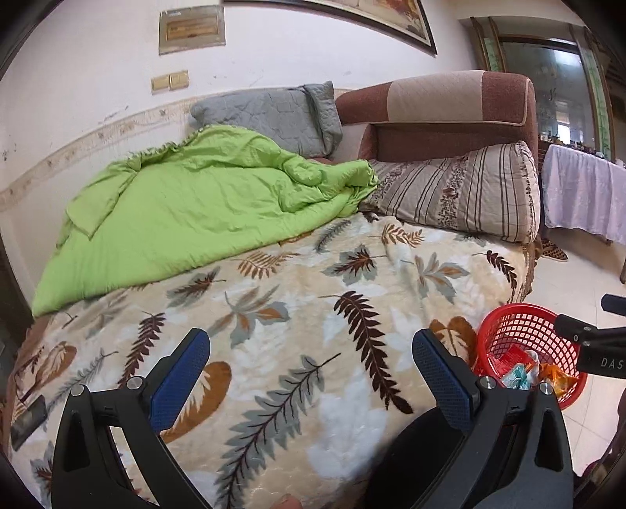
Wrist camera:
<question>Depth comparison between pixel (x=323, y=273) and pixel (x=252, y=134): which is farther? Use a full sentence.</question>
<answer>Of pixel (x=323, y=273) and pixel (x=252, y=134), the more distant from the viewpoint is pixel (x=252, y=134).</answer>
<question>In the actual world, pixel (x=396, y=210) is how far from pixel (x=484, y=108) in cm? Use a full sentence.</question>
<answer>The segment joining pixel (x=396, y=210) and pixel (x=484, y=108) has a length of 47.8 centimetres.</answer>
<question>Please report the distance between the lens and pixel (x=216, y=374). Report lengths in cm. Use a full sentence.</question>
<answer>Pixel (x=216, y=374) has a depth from the camera of 28.0 centimetres.</answer>
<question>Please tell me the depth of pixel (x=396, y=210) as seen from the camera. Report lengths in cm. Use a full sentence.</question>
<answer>The distance from the camera to pixel (x=396, y=210) is 71.1 centimetres.</answer>
